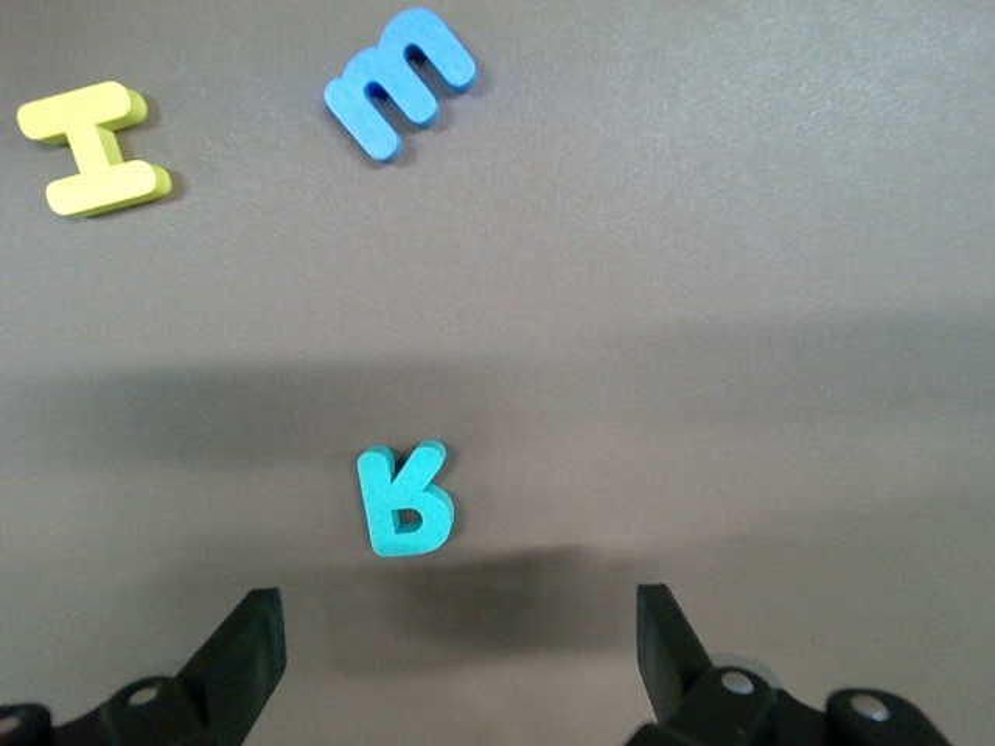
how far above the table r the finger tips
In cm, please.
I'd estimate 2.3 centimetres.
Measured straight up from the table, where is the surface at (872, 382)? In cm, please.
Its height is 0.0 centimetres.
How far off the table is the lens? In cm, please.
The camera is at 17.2 centimetres.
